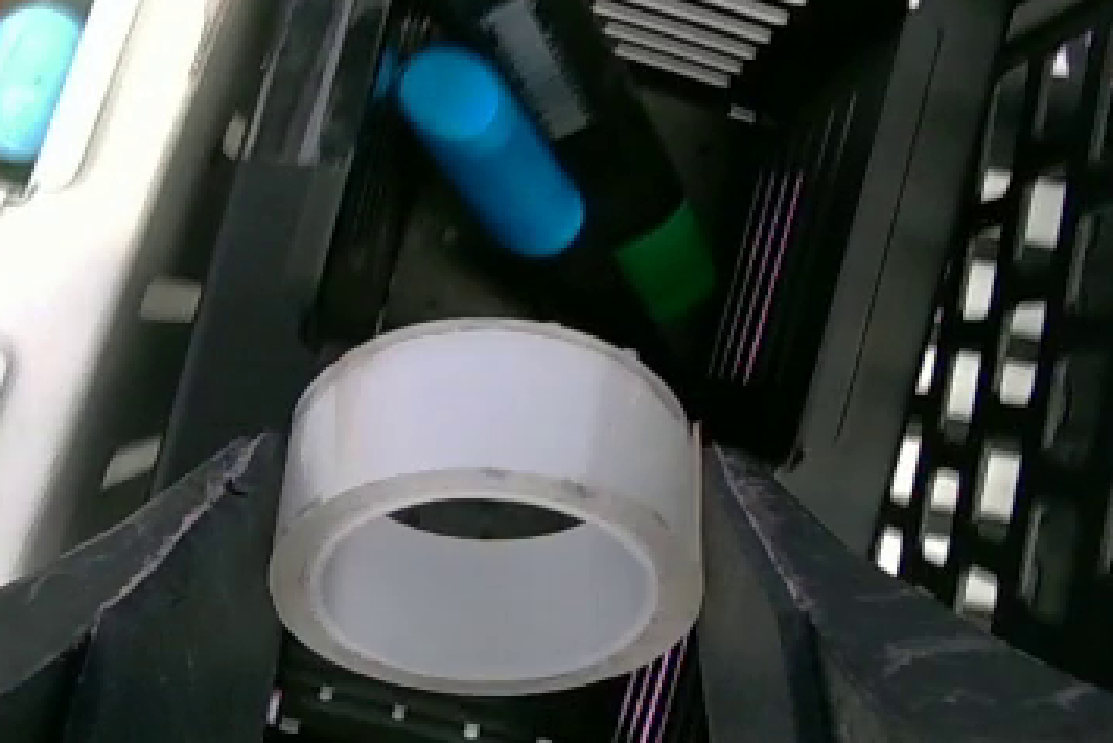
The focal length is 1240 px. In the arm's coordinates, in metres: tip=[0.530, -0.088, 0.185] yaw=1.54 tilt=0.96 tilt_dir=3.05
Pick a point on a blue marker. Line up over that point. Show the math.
Blue marker: at (487, 145)
Spot straight below the gripper: (493, 472)
Error right in the image ≈ 0.000 m
Error up in the image ≈ 0.050 m
Image right, in the arm's axes = (cos(yaw), sin(yaw)) = (cos(1.54), sin(1.54)) = (0.031, 1.000)
Image up, in the arm's axes = (-sin(yaw), cos(yaw)) = (-1.000, 0.031)
Move = error right × image right + error up × image up = 0.000 × (0.031, 1.000) + 0.050 × (-1.000, 0.031) = (-0.050, 0.002) m
Target = tip + move = (0.530, -0.088) + (-0.050, 0.002) = (0.480, -0.086) m
Distance to move = √((-0.050)² + 0.002²) = 0.050 m
Already lined up (within 0.02 m)? 0.050 ≥ 0.02, so no
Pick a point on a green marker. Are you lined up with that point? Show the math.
Green marker: at (656, 246)
Spot straight below the gripper: (493, 472)
Error right in the image ≈ 0.036 m
Error up in the image ≈ 0.040 m
Image right, in the arm's axes = (cos(yaw), sin(yaw)) = (cos(1.54), sin(1.54)) = (0.031, 1.000)
Image up, in the arm's axes = (-sin(yaw), cos(yaw)) = (-1.000, 0.031)
Move = error right × image right + error up × image up = 0.036 × (0.031, 1.000) + 0.040 × (-1.000, 0.031) = (-0.039, 0.037) m
Target = tip + move = (0.530, -0.088) + (-0.039, 0.037) = (0.491, -0.051) m
Distance to move = √((-0.039)² + 0.037²) = 0.054 m
Lined up (within 0.02 m)? 0.054 ≥ 0.02, so no
